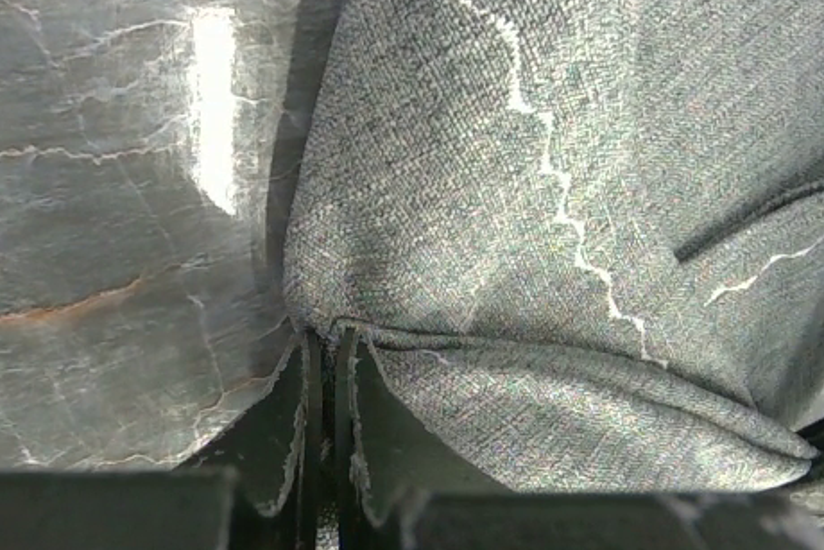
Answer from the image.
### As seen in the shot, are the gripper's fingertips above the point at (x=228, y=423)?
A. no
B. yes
B

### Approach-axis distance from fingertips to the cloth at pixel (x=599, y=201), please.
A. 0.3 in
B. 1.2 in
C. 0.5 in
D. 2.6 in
B

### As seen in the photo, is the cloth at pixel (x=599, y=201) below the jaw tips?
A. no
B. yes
A

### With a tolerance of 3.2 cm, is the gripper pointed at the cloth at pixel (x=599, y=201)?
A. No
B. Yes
A

